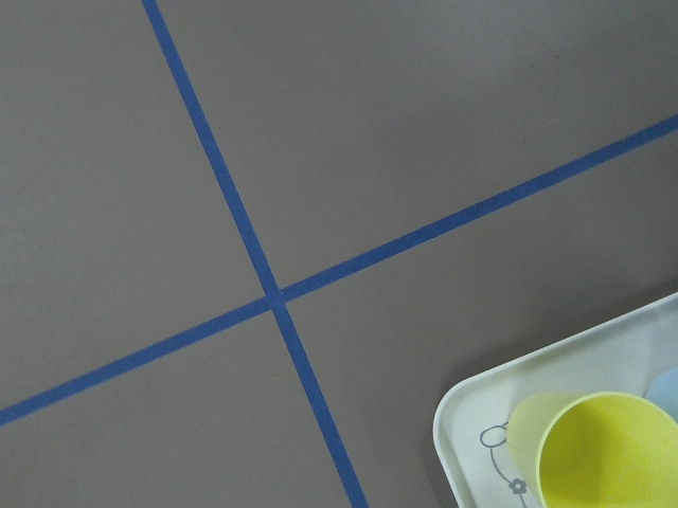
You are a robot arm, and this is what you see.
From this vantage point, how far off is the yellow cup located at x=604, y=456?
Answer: 30 cm
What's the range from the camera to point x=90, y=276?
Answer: 34 cm
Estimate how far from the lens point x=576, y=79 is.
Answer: 35 cm
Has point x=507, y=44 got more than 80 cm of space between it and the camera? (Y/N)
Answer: N
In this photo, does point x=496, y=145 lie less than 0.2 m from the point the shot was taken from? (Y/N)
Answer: N
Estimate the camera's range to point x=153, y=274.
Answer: 34 cm
